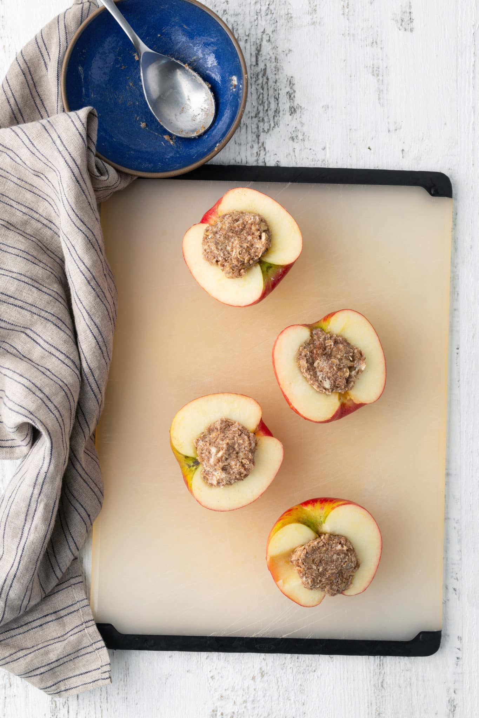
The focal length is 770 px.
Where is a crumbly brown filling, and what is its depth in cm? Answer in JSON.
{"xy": [225, 452], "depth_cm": 51.4}
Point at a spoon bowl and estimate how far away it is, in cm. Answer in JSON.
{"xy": [176, 95], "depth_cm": 55.5}
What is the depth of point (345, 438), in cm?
57.1
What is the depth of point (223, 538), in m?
0.567
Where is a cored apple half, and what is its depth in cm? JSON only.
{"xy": [259, 271], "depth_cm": 53.0}
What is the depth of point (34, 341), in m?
0.532
